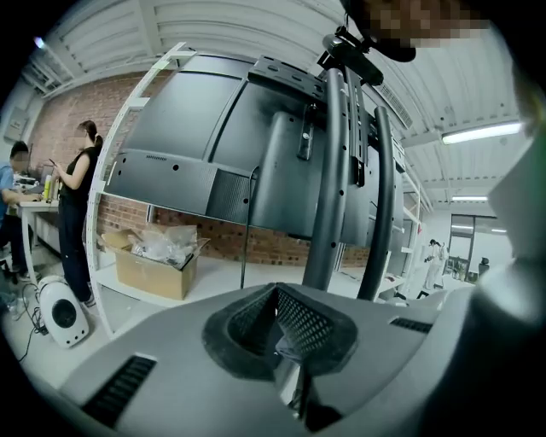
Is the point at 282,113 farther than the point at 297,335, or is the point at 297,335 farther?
the point at 282,113

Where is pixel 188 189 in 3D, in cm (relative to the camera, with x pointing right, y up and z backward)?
(-15.8, 5.7, -21.5)

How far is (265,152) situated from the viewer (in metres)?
0.27

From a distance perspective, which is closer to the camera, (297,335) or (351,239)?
(297,335)

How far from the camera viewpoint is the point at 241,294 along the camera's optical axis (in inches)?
3.28

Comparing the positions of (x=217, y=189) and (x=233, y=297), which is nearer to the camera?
(x=233, y=297)

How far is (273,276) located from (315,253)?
2.663 ft

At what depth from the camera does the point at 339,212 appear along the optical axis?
7.89 inches

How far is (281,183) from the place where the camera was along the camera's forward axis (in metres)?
0.26

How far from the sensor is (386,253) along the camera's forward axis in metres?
0.26

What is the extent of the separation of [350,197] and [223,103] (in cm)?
42.8

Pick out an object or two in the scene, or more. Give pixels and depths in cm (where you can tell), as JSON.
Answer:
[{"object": "TV", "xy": [204, 129], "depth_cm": 24.9}, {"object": "cardboard box", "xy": [149, 265]}, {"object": "brick wall", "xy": [67, 129]}]

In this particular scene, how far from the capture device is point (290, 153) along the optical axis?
0.27 meters

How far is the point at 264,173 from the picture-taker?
0.856 feet

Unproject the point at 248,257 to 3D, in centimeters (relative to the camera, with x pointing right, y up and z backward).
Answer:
(-21.2, -34.2, -113.4)

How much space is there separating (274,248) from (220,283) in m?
0.63

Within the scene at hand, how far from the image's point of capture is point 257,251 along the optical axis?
3.786 ft

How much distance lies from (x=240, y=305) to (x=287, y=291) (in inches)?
1.44
